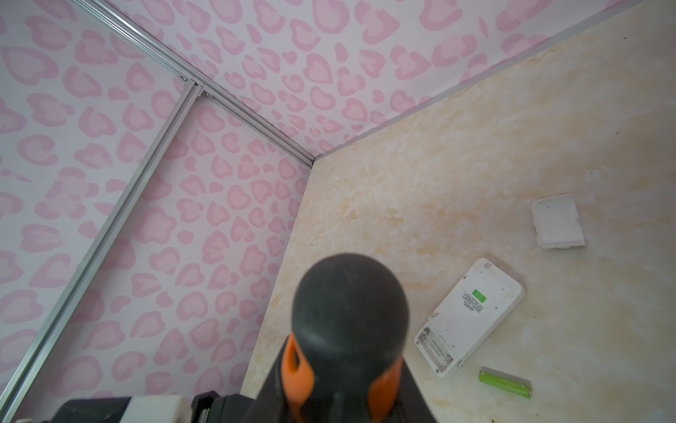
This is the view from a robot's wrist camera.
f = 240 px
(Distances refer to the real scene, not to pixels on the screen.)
Input: How far is pixel (x=580, y=289) to pixel (x=131, y=129)?
Output: 85.3 cm
Input: Estimate the camera's range to pixel (x=580, y=289).
Output: 23.1 cm
Input: distance from camera to pixel (x=249, y=340)?
Output: 70.5 cm
Input: What is the depth value of pixel (x=527, y=232)?
Output: 28.2 cm
Input: Find the depth of pixel (x=551, y=99).
Output: 32.1 cm
Input: Which one is more in the foreground, pixel (x=603, y=266) or pixel (x=131, y=129)?
Output: pixel (x=603, y=266)
Input: the depth at pixel (x=136, y=135)?
Output: 57.7 cm
